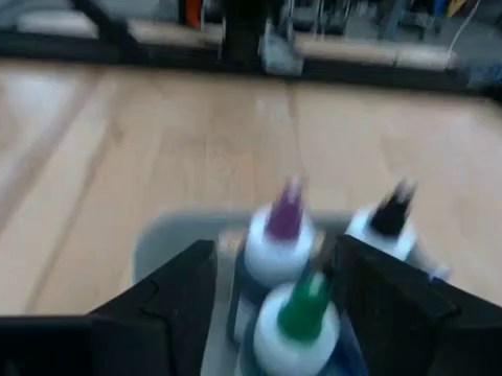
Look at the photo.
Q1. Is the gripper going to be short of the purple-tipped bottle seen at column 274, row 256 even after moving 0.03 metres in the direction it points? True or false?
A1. false

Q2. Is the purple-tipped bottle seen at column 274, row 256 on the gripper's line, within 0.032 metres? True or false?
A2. true

